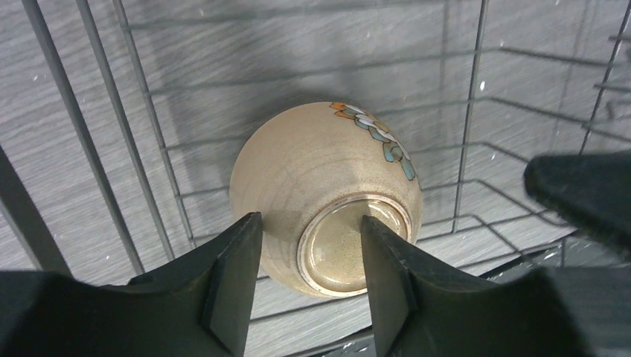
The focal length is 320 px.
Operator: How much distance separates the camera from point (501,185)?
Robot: Approx. 275 mm
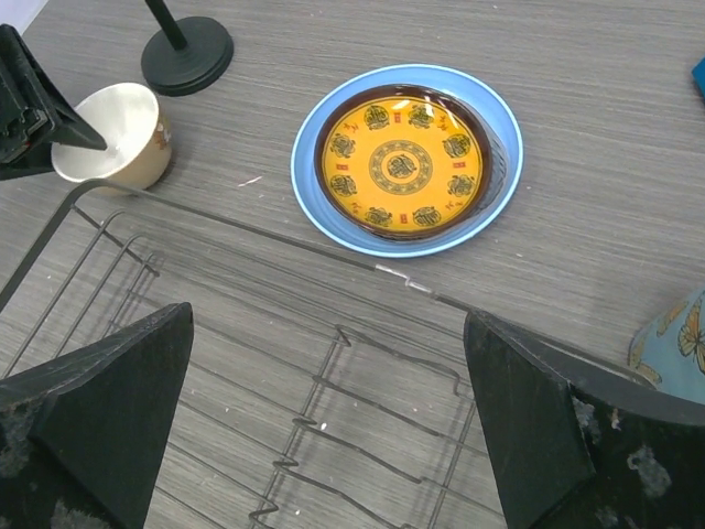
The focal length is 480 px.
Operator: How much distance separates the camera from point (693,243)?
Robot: Approx. 374 mm
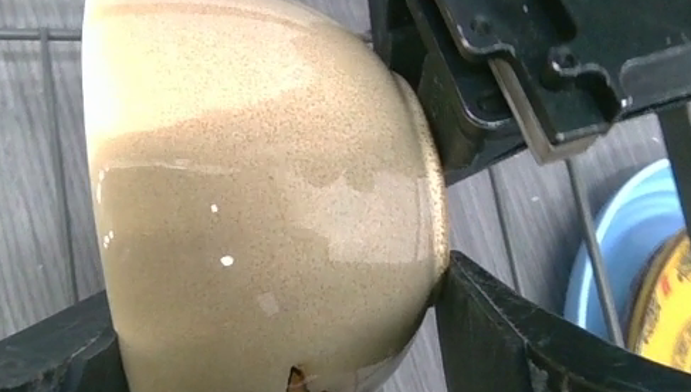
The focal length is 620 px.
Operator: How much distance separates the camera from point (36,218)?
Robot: Approx. 194 mm
